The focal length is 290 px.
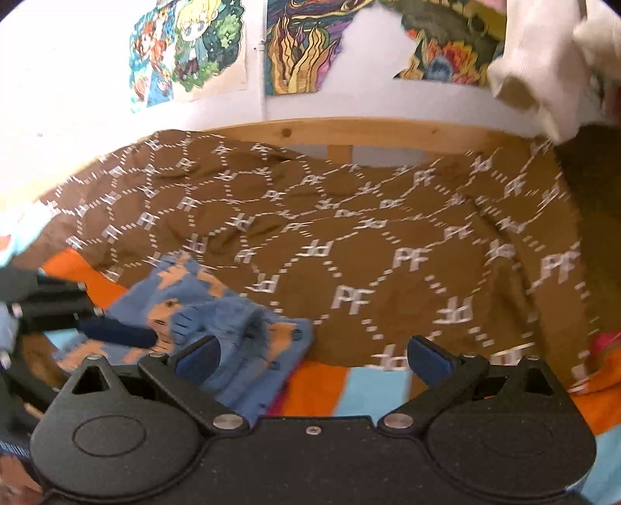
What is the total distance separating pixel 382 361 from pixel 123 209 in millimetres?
445

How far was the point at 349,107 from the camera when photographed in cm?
53.1

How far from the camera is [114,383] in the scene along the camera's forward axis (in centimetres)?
6.2

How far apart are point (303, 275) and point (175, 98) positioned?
28.60 inches

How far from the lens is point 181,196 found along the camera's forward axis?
1.412 ft

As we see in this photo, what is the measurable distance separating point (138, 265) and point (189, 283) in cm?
15.3

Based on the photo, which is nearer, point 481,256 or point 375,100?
point 481,256

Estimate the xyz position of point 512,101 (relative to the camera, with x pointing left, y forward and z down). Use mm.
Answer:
(-261, 267, -222)

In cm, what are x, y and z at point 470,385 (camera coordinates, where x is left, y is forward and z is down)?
(-4.5, 7.0, 3.3)

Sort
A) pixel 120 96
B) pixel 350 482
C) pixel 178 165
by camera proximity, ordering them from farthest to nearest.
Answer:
1. pixel 120 96
2. pixel 178 165
3. pixel 350 482

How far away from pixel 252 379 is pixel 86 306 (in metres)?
0.132

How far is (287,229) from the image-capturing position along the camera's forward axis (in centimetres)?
37.6

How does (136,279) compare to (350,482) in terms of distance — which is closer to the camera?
(350,482)

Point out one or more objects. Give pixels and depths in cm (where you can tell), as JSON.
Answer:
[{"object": "wooden bed rail", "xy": [349, 131], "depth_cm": 49.5}, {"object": "pants", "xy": [217, 310]}]

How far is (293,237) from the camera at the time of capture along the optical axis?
345mm

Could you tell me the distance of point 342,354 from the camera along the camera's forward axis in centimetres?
23.6

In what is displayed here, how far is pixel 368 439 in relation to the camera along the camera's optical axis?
0.052 meters

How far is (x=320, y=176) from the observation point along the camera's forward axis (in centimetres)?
49.1
